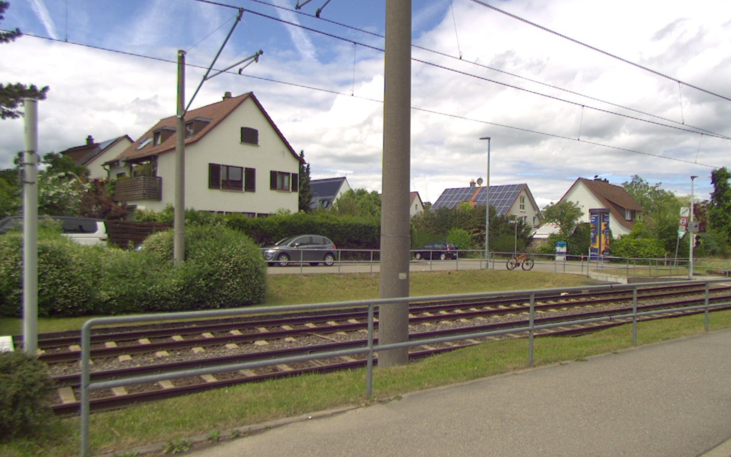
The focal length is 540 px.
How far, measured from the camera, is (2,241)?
1340 cm

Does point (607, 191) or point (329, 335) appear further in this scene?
point (607, 191)

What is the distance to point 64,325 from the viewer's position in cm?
1218

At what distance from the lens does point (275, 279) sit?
62.5ft

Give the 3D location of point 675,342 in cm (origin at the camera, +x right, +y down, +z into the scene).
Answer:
(450, 159, 776)

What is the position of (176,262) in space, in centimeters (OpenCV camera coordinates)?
(-537, 95, 1547)

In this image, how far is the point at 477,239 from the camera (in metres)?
45.3

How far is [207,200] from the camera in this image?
3222cm

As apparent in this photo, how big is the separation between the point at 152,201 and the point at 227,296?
53.7 ft

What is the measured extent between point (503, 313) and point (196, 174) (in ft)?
71.7

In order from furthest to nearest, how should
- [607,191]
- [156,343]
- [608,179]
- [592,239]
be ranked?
[608,179], [607,191], [592,239], [156,343]

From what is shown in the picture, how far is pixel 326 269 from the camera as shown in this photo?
76.7 ft

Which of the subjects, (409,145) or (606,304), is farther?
(606,304)

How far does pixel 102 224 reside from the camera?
20.9 meters

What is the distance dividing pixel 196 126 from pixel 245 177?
13.2 feet

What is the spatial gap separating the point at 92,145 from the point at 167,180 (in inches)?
972

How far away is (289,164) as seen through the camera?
120 ft

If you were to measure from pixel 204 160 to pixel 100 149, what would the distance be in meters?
20.1

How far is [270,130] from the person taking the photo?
116ft

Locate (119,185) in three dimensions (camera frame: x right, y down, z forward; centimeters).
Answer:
(-1409, -237, 3142)

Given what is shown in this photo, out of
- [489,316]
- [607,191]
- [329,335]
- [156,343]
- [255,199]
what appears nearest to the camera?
[156,343]

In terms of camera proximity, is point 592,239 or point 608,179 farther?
point 608,179

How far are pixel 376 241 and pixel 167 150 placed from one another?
41.8 feet
